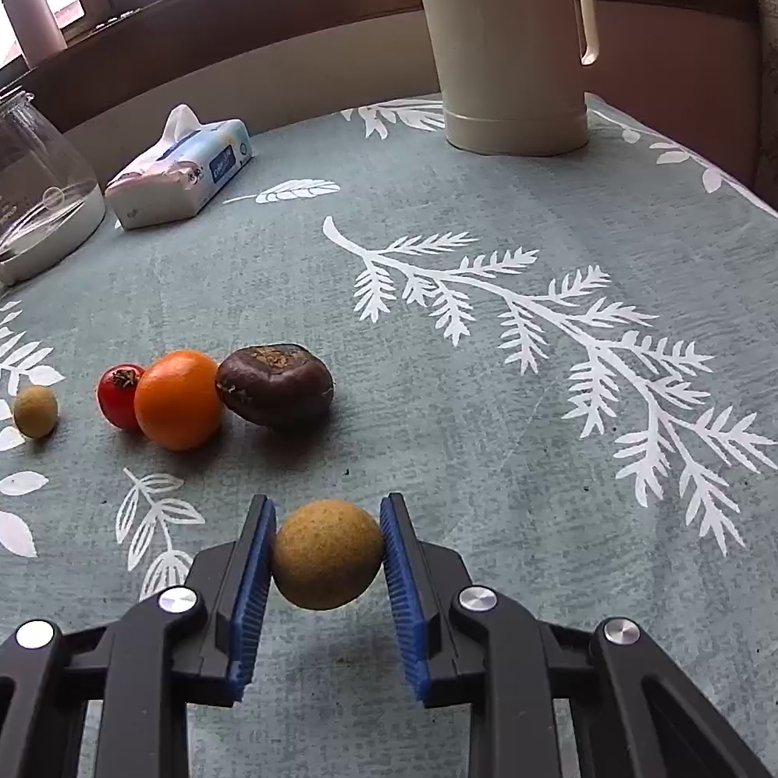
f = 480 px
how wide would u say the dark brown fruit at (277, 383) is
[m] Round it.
0.04 metres.
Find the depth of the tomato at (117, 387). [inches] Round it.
8 inches.
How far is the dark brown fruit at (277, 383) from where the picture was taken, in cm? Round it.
17 centimetres.
